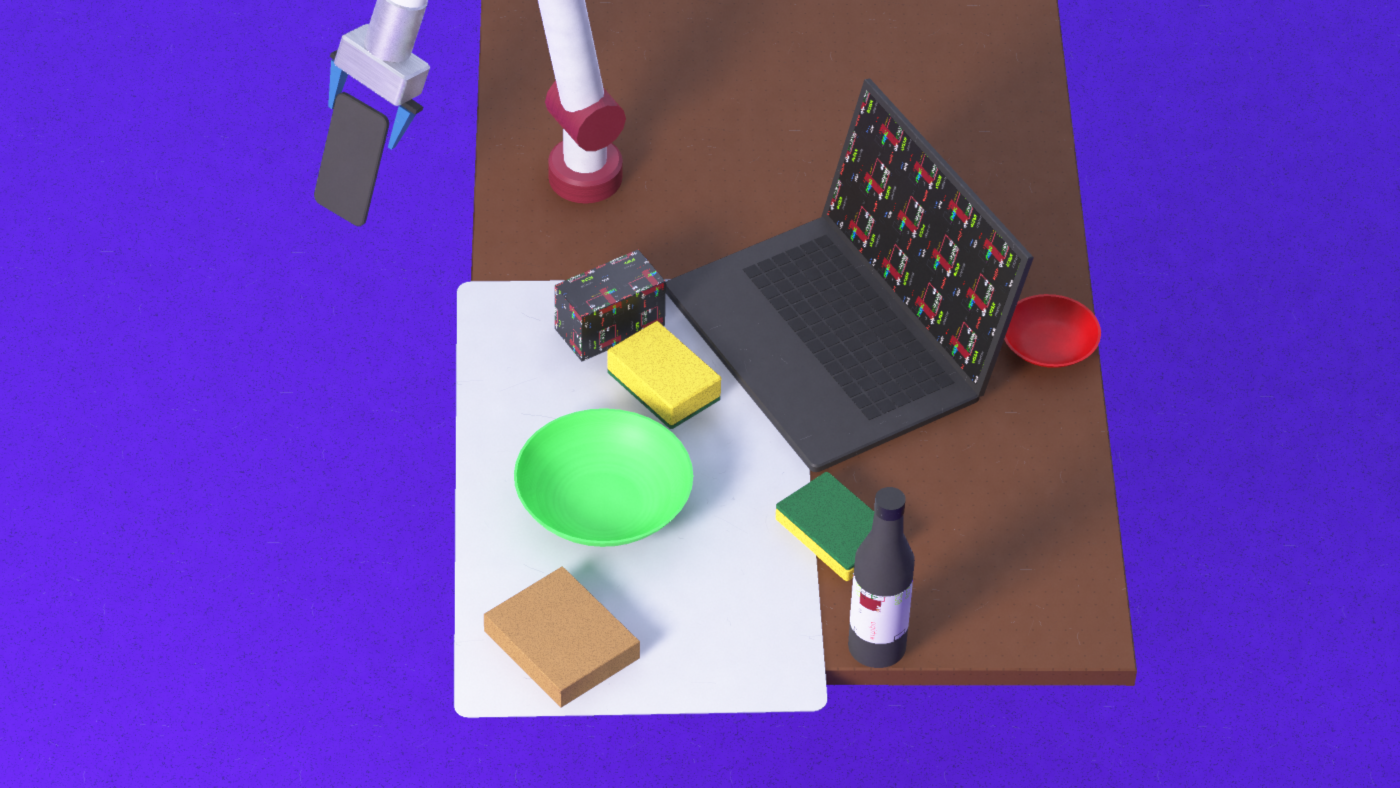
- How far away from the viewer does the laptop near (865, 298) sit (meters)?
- 4.19m
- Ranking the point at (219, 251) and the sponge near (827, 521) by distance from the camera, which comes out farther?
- the point at (219, 251)
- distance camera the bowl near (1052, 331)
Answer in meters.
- 4.17m
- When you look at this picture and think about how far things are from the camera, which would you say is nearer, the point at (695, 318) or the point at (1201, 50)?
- the point at (695, 318)
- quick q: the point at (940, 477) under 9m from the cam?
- yes
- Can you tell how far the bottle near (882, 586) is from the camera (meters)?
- 3.76m
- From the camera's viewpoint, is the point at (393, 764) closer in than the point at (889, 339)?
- no
